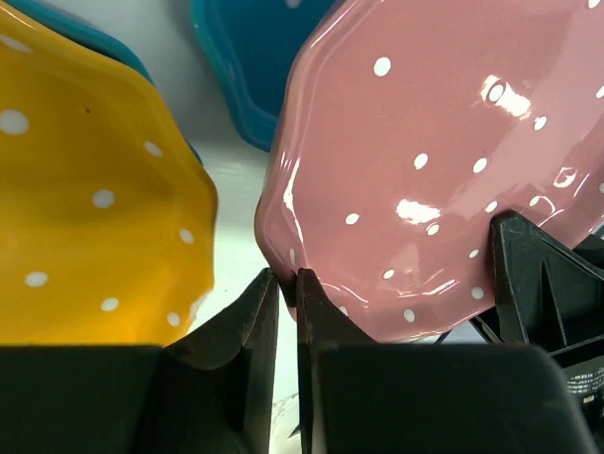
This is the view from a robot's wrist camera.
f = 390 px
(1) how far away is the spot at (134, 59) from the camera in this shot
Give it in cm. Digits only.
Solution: 11.7
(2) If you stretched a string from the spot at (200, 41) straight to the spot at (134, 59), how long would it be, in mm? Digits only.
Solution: 28
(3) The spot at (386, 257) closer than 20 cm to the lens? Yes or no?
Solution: yes
